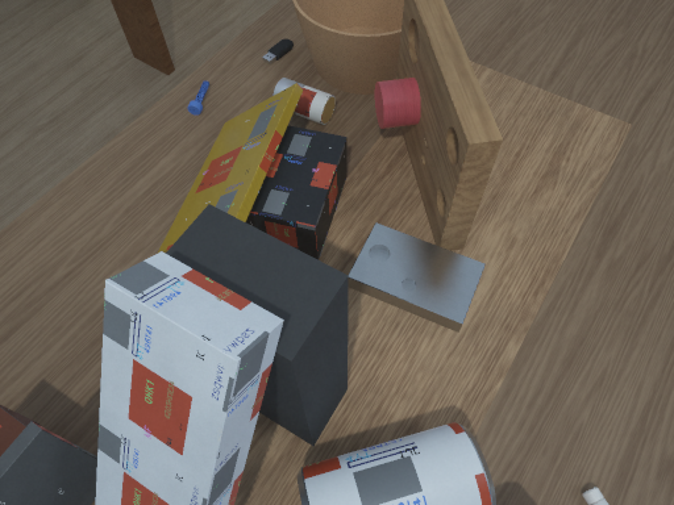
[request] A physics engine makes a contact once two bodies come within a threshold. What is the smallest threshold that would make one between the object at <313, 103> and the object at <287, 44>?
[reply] 6 cm
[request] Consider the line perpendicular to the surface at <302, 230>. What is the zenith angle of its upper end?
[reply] 89°
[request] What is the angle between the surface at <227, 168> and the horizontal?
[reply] 40°
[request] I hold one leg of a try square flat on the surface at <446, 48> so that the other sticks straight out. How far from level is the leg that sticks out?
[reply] 90°
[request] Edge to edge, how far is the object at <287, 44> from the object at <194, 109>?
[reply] 7 cm
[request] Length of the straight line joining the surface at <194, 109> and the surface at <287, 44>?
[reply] 15 cm
